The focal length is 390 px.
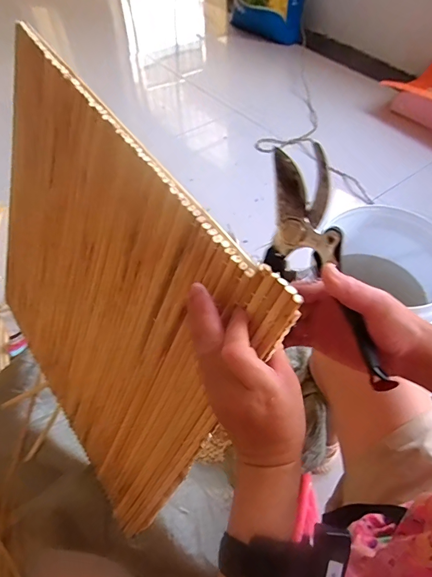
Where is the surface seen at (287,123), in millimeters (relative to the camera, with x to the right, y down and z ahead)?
(335, -742, 1837)

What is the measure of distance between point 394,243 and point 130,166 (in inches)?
29.19

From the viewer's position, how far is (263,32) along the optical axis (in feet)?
7.95

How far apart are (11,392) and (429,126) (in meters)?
1.90

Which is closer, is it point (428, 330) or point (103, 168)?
point (428, 330)

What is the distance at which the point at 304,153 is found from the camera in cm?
166.4

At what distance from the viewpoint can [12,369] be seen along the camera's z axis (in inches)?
27.22

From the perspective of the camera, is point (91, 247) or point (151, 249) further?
point (91, 247)

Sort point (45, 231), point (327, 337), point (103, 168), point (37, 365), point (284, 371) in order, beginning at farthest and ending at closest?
1. point (37, 365)
2. point (45, 231)
3. point (103, 168)
4. point (327, 337)
5. point (284, 371)

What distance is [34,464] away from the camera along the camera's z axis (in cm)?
58.6

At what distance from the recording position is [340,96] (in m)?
1.96

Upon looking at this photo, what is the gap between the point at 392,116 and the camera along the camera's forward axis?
183.6cm

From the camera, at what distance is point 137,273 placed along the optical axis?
0.40m

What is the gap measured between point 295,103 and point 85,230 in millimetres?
1694

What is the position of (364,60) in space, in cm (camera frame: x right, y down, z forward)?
(86.3, -130.0, 231.8)

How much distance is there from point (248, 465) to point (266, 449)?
0.085ft

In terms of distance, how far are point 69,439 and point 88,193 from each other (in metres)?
0.39

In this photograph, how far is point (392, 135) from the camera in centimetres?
190.6

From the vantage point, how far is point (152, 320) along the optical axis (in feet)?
1.30

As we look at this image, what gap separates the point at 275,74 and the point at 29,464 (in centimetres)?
200.8

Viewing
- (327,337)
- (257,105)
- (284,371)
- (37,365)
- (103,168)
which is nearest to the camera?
(284,371)

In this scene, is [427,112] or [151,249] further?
[427,112]

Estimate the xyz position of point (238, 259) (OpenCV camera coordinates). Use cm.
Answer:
(1.8, -2.1, 30.0)
